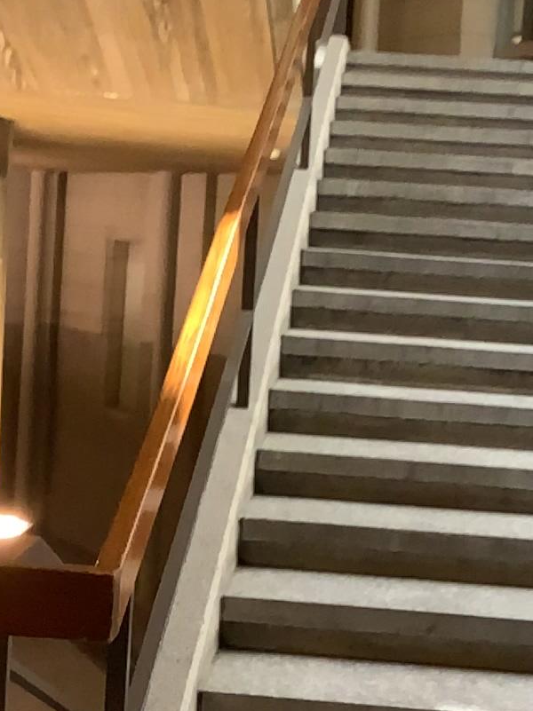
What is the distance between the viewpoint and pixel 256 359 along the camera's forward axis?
422cm

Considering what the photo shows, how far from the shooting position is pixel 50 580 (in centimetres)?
259

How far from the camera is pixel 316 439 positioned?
4.55 metres

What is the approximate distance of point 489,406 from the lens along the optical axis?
4722 mm

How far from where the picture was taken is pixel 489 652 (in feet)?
12.3
